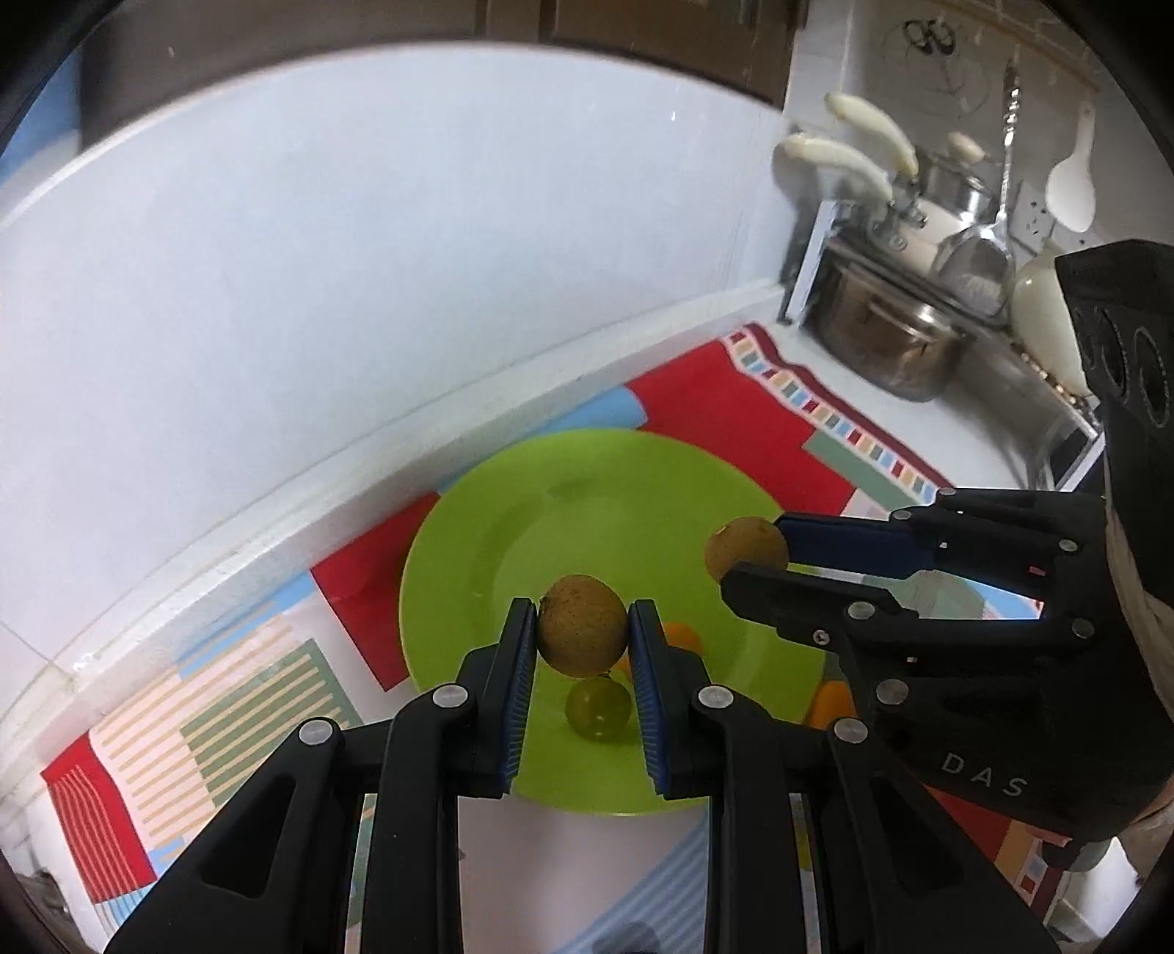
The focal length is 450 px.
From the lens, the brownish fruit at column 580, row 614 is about 112 mm away.
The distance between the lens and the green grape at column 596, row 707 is 169 mm.
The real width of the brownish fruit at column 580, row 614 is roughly 23 mm.
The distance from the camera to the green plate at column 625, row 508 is 263 mm.
